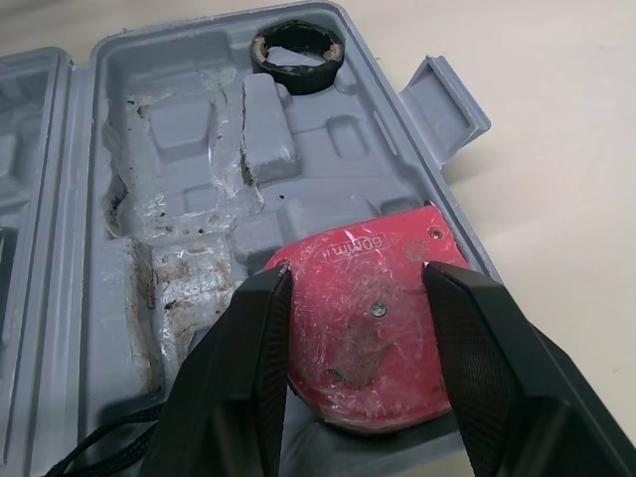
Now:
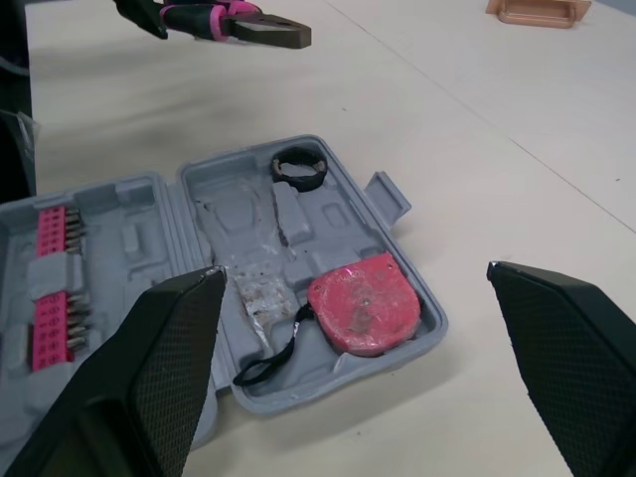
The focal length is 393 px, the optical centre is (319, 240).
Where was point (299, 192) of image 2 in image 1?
[291, 94]
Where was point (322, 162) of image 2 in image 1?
[337, 46]
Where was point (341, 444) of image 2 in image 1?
out of view
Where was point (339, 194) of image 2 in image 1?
[359, 101]
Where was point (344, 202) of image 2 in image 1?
[365, 113]
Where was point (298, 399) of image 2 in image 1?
out of view
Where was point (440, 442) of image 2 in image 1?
out of view
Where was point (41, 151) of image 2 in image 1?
out of view
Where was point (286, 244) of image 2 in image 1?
[250, 182]
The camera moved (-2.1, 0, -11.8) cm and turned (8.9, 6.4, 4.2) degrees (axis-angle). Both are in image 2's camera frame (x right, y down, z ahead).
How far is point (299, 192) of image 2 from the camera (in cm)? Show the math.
Same point in image 1: (291, 94)
Lens distortion: small
With the camera's turn undone = (291, 94) rotated by (-8.9, -6.4, -4.2) degrees = (240, 162)
Shift in x = 240 - 299 = -59 px
Pixels from centre = 240 - 319 = -79 px
Depth = (focal length * move right - pixels from centre * move ahead) / shift = (393 * (-2.1) - (-79) * (-11.8)) / (-59) = (-825.3 - 932.2) / (-59) = -1757.5 / (-59) = 29.8 cm
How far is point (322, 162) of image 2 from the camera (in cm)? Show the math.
Same point in image 1: (337, 46)
Lens distortion: small
With the camera's turn undone = (337, 46) rotated by (-8.9, -6.4, -4.2) degrees = (282, 117)
Shift in y = 117 - 162 = -45 px
Pixels from centre = 117 - 240 = -123 px
Depth = (focal length * move down - pixels from centre * move ahead) / shift = (393 * 0 - (-123) * (-11.8)) / (-45) = (0 - 1451.4) / (-45) = -1451.4 / (-45) = 32.3 cm
